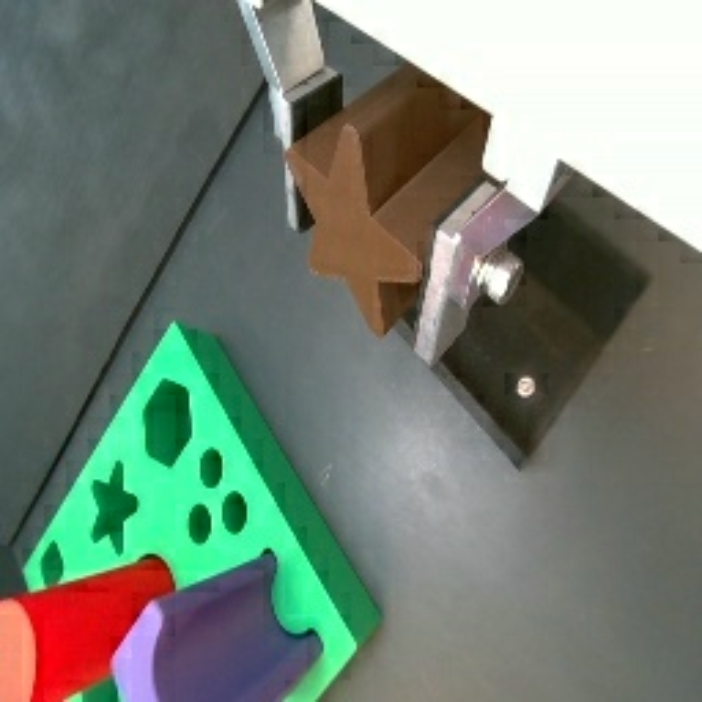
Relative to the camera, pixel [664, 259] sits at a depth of 26.1 cm.
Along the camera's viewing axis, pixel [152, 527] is 33.0 cm out.
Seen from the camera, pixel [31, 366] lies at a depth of 41.6 cm.
